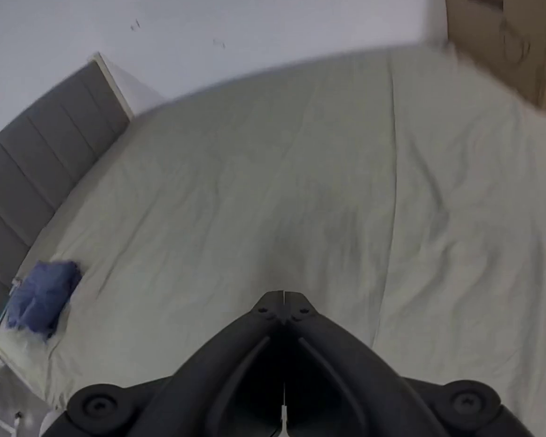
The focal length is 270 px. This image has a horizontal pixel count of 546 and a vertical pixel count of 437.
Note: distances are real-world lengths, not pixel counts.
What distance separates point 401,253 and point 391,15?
0.934 meters

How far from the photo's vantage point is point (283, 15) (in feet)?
2.611

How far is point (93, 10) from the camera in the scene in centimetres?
75.4

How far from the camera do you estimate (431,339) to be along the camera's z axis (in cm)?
24.6

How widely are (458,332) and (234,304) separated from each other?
281mm

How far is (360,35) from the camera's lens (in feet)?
2.680

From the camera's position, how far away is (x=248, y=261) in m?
0.395

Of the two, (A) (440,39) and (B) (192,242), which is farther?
(A) (440,39)

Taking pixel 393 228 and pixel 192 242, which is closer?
pixel 393 228

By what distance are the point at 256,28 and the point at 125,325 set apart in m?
1.027

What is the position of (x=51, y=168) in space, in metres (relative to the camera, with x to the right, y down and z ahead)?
(-0.806, -0.151, 0.745)

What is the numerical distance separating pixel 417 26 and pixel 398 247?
0.952 m

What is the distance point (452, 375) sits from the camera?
0.212 m

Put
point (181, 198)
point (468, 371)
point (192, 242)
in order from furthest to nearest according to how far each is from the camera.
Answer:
point (181, 198)
point (192, 242)
point (468, 371)

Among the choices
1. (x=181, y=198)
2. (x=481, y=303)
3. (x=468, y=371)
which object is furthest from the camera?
(x=181, y=198)

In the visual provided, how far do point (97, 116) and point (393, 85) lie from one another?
1151 millimetres

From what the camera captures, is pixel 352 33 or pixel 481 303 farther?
pixel 352 33

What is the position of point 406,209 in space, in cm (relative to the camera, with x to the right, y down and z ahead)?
(19.5, -0.9, 36.1)

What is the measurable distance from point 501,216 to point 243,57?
1.021 metres

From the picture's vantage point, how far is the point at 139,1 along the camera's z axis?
0.753 m

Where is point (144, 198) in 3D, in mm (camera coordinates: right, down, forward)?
(-310, -41, 595)

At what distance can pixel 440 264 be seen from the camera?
29.4cm

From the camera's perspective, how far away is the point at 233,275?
1.260ft
